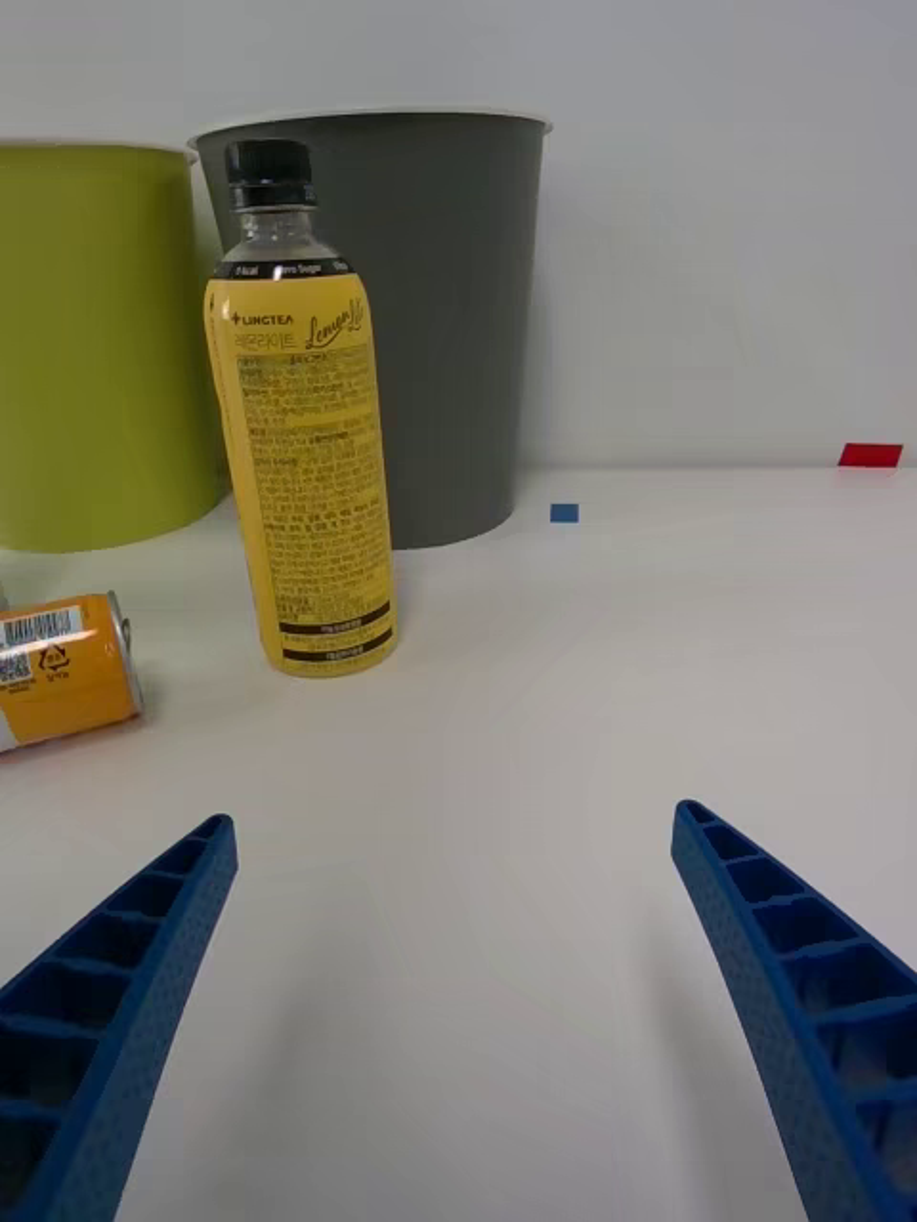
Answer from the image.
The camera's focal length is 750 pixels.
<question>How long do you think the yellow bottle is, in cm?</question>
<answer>20</answer>
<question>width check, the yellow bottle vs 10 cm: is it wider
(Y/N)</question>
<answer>N.</answer>
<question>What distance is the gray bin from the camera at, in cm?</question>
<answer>38</answer>
